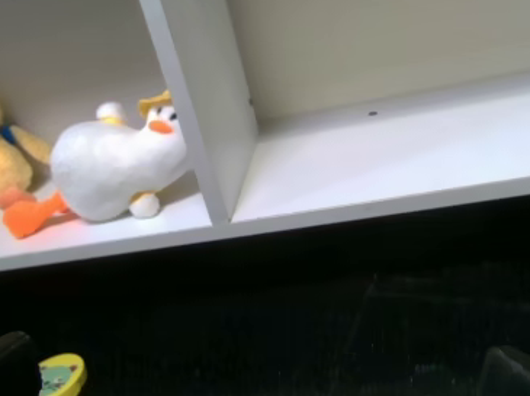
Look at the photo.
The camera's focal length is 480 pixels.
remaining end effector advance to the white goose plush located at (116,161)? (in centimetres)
The white goose plush located at (116,161) is 23.8 centimetres ahead.
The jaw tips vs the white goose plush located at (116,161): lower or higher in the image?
The jaw tips are lower in the image.
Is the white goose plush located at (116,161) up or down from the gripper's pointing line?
For pointing at the white goose plush located at (116,161), the required vertical shift in the gripper's own frame is down.
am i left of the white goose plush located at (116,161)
no
